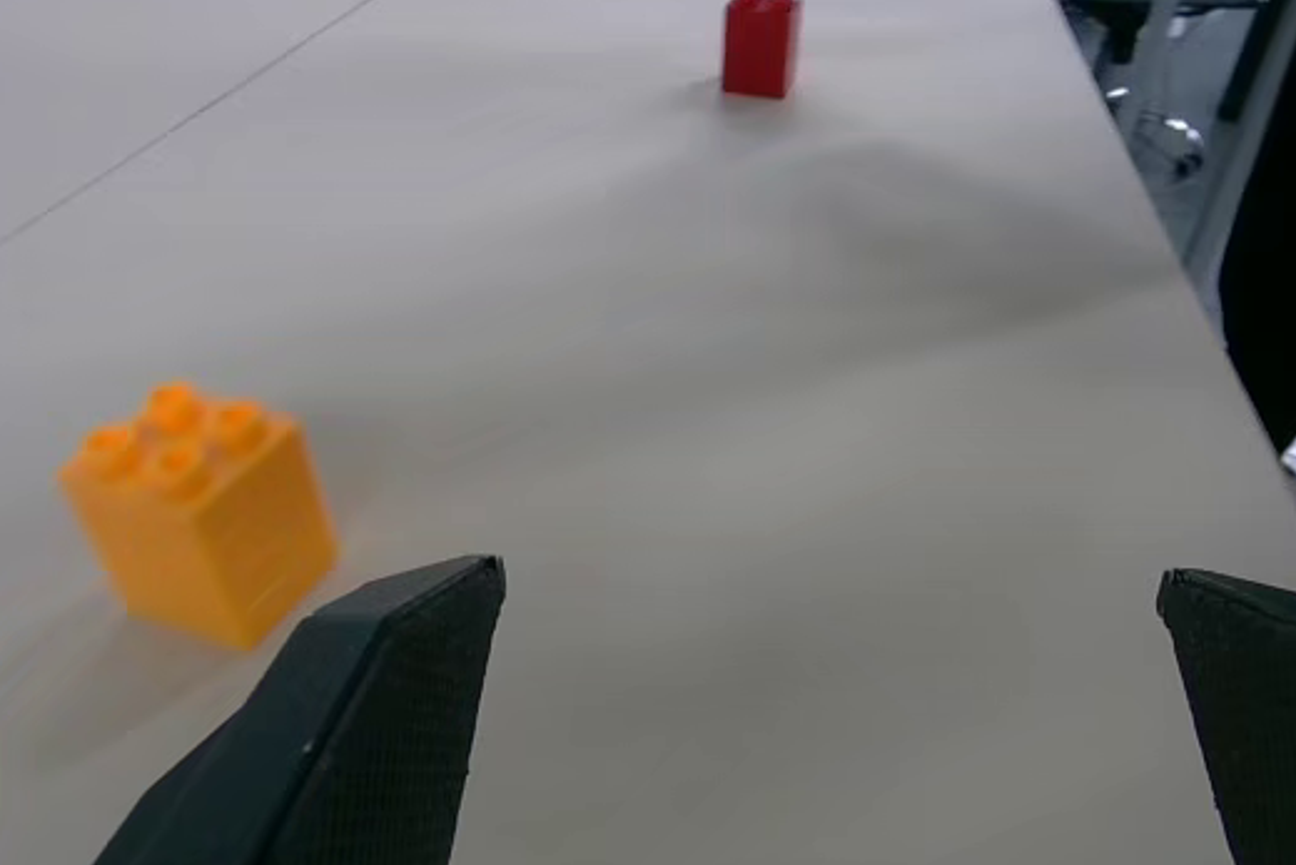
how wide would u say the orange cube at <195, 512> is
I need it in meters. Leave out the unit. 0.046
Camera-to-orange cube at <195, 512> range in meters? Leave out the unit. 0.172
